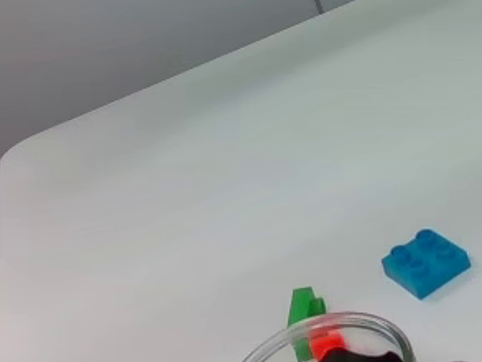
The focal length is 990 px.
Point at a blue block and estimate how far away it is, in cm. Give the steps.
Location: (430, 260)
Endpoints: (395, 282), (452, 243)
Apparent size = √((452 - 395)² + (282 - 243)²) = 69 px
Actual size ≈ 3.4 cm
Depth = focal length × actual size / apparent size = 990 × 3.4 / 69 = 48.8 cm
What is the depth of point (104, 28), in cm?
90.0
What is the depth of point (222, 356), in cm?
49.6
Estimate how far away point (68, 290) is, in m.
0.60
